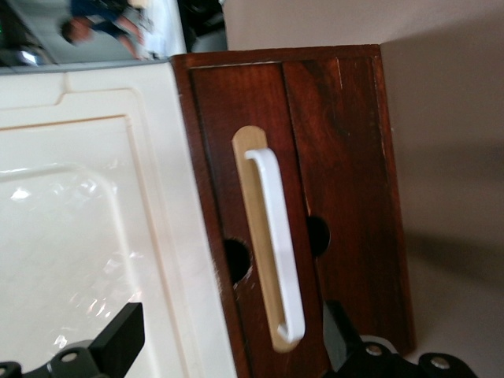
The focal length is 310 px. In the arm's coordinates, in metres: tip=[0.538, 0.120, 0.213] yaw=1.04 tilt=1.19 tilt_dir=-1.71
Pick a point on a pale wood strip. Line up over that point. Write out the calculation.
Pale wood strip: pixel (263, 237)
Spot straight below the gripper: (486, 202)
Offset right in the image ~ -0.078 m
Offset up in the image ~ -0.037 m
Image right, in the arm's axes = (cos(yaw), sin(yaw)) = (cos(1.04), sin(1.04)) = (0.506, 0.862)
Image up, in the arm's axes = (-sin(yaw), cos(yaw)) = (-0.862, 0.506)
Move = offset right * image right + offset up * image up = -0.078 * (0.506, 0.862) + (-0.037) * (-0.862, 0.506) = (-0.008, -0.086) m
New position = tip + move = (0.538, 0.120) + (-0.008, -0.086) = (0.530, 0.034) m
Length of the move = sqrt((-0.008)**2 + (-0.086)**2) = 0.086 m
Lined up before the move (within 0.02 m)? 0.086 >= 0.02, so no
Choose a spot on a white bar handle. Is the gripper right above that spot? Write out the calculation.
White bar handle: pixel (276, 252)
Spot straight below the gripper: (486, 202)
Offset right in the image ~ -0.054 m
Offset up in the image ~ -0.035 m
Image right, in the arm's axes = (cos(yaw), sin(yaw)) = (cos(1.04), sin(1.04)) = (0.506, 0.862)
Image up, in the arm's axes = (-sin(yaw), cos(yaw)) = (-0.862, 0.506)
Move = offset right * image right + offset up * image up = -0.054 * (0.506, 0.862) + (-0.035) * (-0.862, 0.506) = (0.003, -0.064) m
New position = tip + move = (0.538, 0.120) + (0.003, -0.064) = (0.541, 0.056) m
Length of the move = sqrt(0.003**2 + (-0.064)**2) = 0.064 m
Lined up (within 0.02 m)? 0.064 >= 0.02, so no
